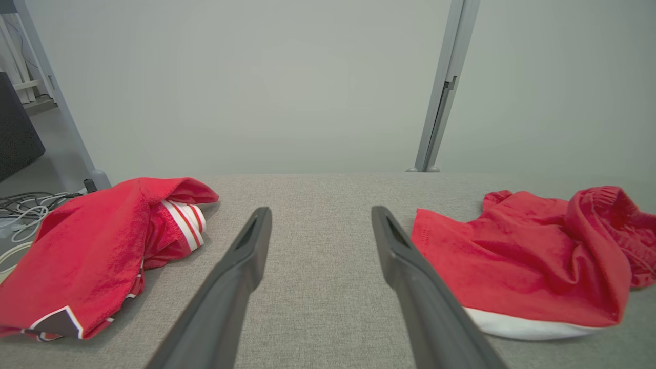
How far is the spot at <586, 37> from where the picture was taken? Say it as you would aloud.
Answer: Sixty centimetres.
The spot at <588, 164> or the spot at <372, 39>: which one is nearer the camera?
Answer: The spot at <372, 39>.
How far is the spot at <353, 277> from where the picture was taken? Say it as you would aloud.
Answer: Twenty-five centimetres.
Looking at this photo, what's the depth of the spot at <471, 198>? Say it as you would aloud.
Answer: Thirty-eight centimetres.
